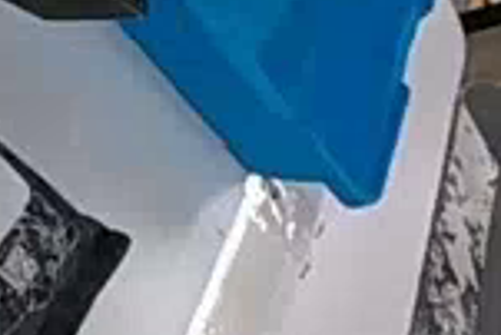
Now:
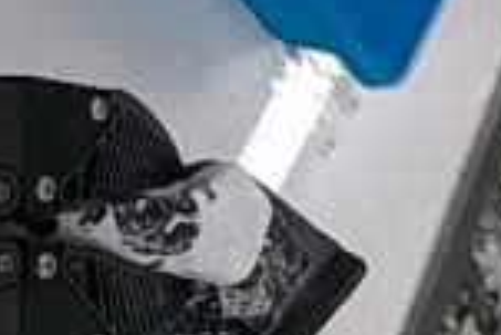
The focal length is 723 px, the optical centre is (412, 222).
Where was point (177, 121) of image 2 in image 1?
[173, 251]
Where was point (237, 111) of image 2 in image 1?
[222, 241]
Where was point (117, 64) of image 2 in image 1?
[124, 208]
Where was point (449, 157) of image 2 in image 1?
[408, 269]
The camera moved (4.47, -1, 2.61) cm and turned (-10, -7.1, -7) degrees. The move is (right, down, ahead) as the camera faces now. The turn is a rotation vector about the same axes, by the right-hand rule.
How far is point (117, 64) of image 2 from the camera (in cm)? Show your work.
In image 1: (124, 208)
Lens distortion: small
Corrected for the turn = (124, 208) rotated by (10, 7.1, 7) degrees = (230, 54)
Shift in x = 230 - 117 = 113 px
Pixels from centre = 230 - 412 = -182 px
Depth = (focal length * move right - pixels from centre * move ahead) / shift = (723 * 4.47 - (-182) * 2.61) / 113 = (3231.81 - (-475.02)) / 113 = 3706.83 / 113 = 32.8 cm
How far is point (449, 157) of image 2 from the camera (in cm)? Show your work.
In image 1: (408, 269)
Lens distortion: small
Corrected for the turn = (408, 269) rotated by (10, 7.1, 7) degrees = (500, 147)
Shift in x = 500 - 449 = 51 px
Pixels from centre = 500 - 412 = 88 px
Depth = (focal length * move right - pixels from centre * move ahead) / shift = (723 * 4.47 - 88 * 2.61) / 51 = (3231.81 - 229.68) / 51 = 3002.13 / 51 = 58.9 cm
